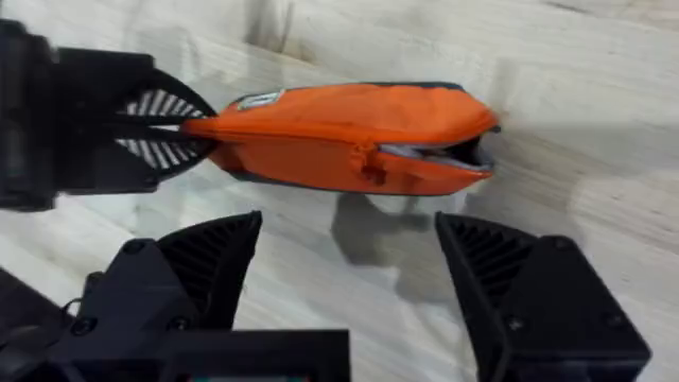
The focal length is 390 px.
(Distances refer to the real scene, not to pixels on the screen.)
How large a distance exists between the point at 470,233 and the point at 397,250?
0.172 metres

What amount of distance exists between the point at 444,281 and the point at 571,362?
222mm

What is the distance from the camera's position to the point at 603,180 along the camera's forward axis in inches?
10.77

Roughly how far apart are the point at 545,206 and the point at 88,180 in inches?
12.07

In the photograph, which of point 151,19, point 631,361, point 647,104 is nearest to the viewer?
point 631,361

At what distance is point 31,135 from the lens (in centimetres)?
20.5

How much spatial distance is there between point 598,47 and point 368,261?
235mm

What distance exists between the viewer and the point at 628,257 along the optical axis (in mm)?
271

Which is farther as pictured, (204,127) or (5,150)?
(204,127)

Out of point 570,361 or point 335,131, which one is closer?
point 570,361

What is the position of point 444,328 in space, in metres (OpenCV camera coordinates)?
(0.082, 0.117, 0.318)

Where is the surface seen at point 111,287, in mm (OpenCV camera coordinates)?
(-74, 32, 123)

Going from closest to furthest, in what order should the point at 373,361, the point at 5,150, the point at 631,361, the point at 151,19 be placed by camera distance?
the point at 631,361
the point at 5,150
the point at 373,361
the point at 151,19

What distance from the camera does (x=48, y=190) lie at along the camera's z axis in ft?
0.702

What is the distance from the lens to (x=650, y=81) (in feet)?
0.856

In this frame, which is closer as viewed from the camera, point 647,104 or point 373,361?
point 647,104

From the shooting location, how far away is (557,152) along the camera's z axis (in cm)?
28.2

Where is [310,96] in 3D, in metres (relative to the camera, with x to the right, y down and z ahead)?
(-0.025, -0.065, 0.283)

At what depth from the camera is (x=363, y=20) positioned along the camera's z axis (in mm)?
325

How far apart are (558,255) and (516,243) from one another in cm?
1.7

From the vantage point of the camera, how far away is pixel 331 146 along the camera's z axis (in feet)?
0.838

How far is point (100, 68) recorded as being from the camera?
0.239m

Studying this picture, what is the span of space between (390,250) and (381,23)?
0.189 m
